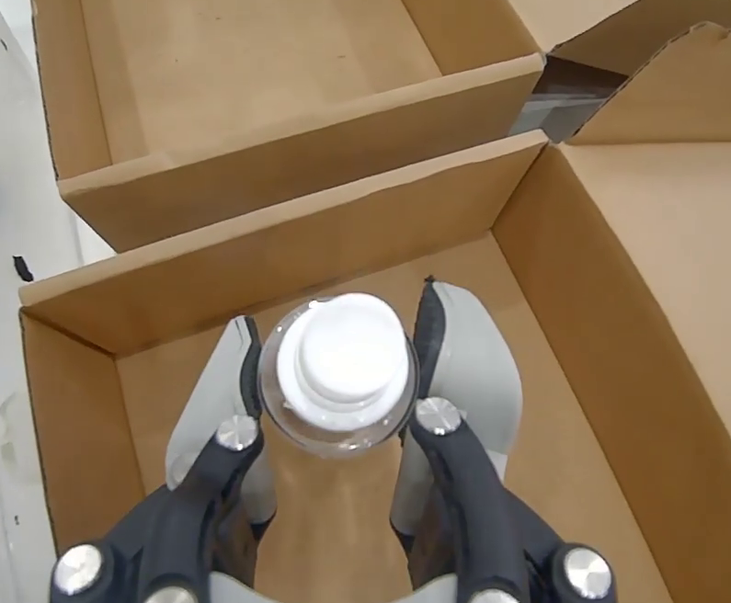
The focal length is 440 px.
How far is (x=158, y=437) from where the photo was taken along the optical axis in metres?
0.20

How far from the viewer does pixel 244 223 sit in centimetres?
16.0

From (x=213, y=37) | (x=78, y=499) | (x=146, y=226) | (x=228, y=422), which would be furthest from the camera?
(x=213, y=37)

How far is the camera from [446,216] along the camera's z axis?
8.02 inches

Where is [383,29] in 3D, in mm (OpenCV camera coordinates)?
(11, -172, 282)

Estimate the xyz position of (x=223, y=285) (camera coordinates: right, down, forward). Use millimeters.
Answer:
(-61, -7, 185)

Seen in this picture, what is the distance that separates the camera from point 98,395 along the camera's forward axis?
0.18 metres

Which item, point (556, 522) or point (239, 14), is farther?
point (239, 14)

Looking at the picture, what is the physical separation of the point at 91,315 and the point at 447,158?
0.15 metres

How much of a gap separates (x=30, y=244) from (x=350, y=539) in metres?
0.18

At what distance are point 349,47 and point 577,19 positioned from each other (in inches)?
5.12

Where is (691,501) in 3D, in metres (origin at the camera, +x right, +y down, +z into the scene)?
(0.127, 0.078, 0.164)

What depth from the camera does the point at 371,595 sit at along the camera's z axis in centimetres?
17.7

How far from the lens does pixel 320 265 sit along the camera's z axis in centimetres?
20.0

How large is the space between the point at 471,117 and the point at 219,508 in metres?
0.19

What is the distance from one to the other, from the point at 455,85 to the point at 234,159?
9.7cm

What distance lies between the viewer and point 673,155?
0.20 meters

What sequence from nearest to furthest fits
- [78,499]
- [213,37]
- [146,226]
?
[78,499], [146,226], [213,37]

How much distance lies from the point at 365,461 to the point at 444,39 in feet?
0.79

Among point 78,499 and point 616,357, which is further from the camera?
point 616,357

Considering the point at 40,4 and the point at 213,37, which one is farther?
the point at 213,37

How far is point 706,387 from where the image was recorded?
15.0 centimetres

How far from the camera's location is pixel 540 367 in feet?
0.71
